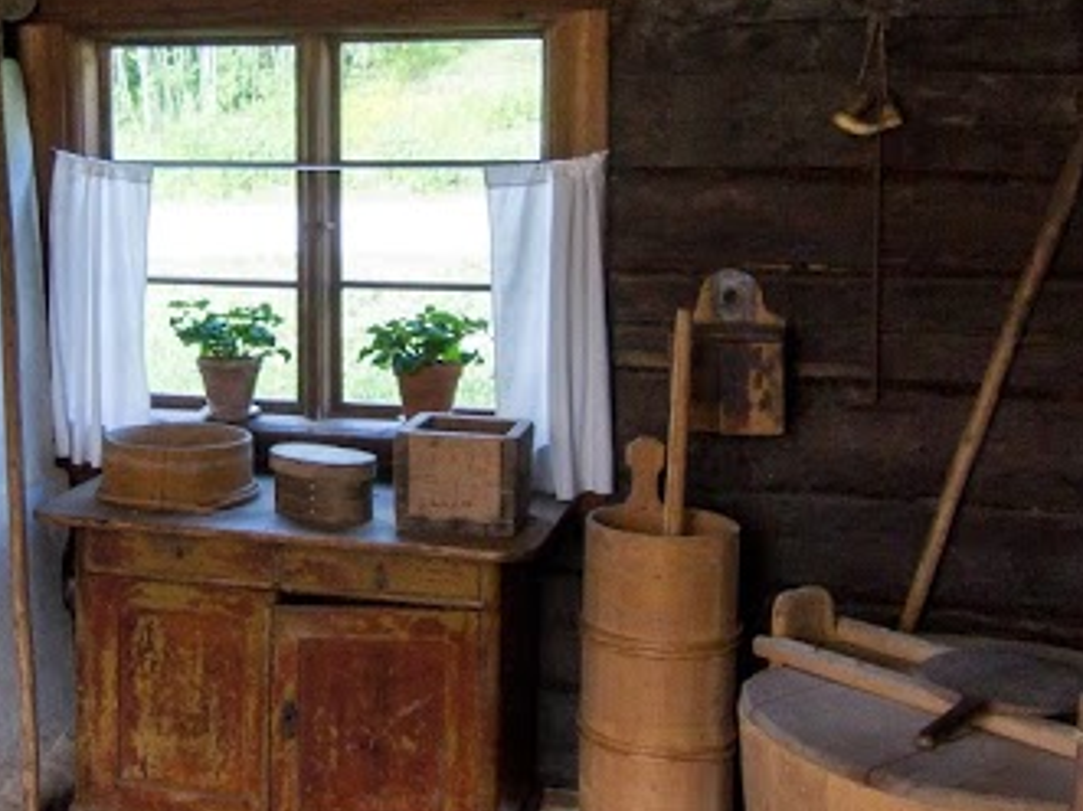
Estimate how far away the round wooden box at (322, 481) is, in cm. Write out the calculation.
Opposite edges: (267, 465), (377, 465)
True size ~ 26.7 cm
Size in pixels = 377 - 267 = 110 px
Focal length ~ 1780 px
Depth = focal length * true size / size in pixels = 1780 * 26.7 / 110 = 432.1 cm
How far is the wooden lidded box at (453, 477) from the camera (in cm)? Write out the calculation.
Opposite edges: (392, 467), (530, 467)
True size ~ 33.1 cm
Size in pixels = 530 - 392 = 138 px
Depth = focal length * true size / size in pixels = 1780 * 33.1 / 138 = 426.9 cm
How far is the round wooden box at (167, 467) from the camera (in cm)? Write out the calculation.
Opposite edges: (99, 467), (254, 467)
True size ~ 39.0 cm
Size in pixels = 254 - 99 = 155 px
Depth = focal length * true size / size in pixels = 1780 * 39.0 / 155 = 447.9 cm
